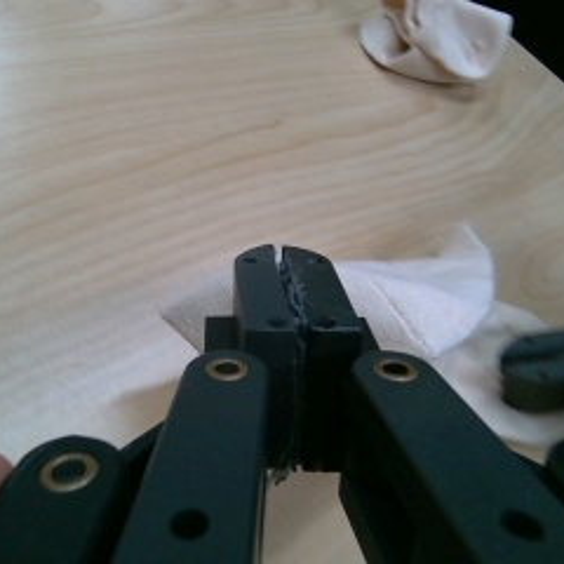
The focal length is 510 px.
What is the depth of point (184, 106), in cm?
22.4
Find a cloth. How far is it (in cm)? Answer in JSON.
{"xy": [424, 301], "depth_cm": 17.6}
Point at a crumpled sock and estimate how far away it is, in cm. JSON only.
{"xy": [435, 36], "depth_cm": 30.7}
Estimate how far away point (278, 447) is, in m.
0.084
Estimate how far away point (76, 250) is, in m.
0.163
